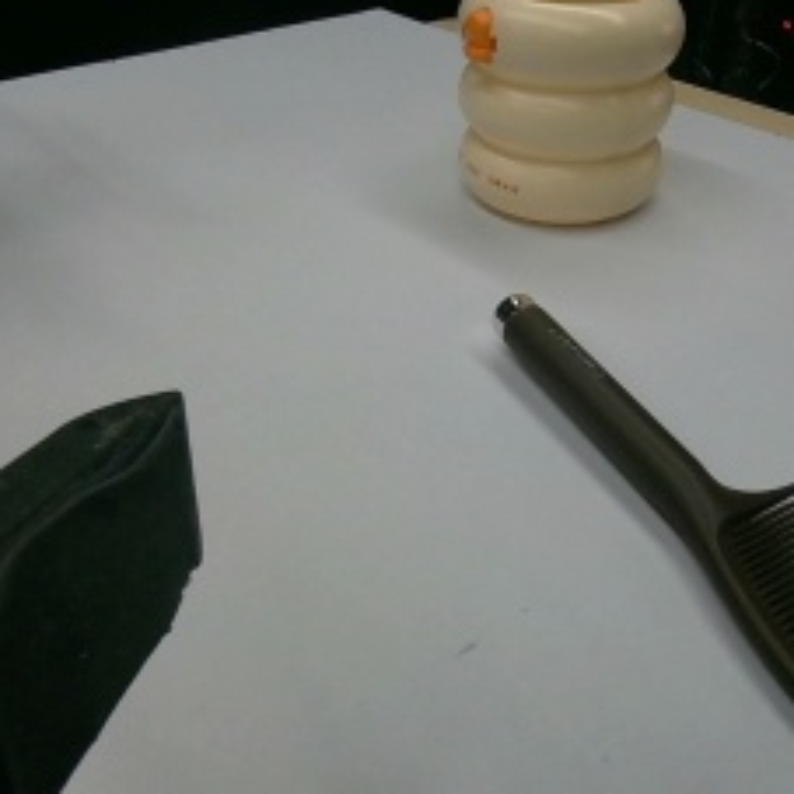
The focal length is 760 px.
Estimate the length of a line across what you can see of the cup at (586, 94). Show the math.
True size ≈ 9.8 cm
Edges: (459, 94), (673, 94)
Size in pixels = 673 - 459 = 214 px
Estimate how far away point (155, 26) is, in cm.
67.1
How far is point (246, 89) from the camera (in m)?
0.514
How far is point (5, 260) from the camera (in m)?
0.334
